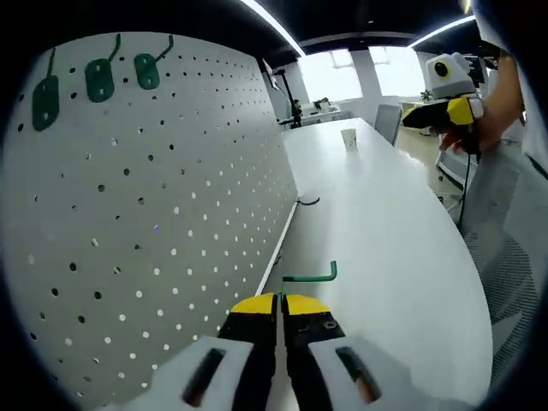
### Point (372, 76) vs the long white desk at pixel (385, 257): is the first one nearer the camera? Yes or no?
no

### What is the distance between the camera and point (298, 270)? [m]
0.275m.

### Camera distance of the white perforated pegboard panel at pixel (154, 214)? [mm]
That's 120mm.

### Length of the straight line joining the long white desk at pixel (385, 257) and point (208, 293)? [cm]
Somewhere around 24.9cm.

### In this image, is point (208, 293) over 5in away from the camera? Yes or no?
yes

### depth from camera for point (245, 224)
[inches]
Roughly 9.5in from the viewpoint.

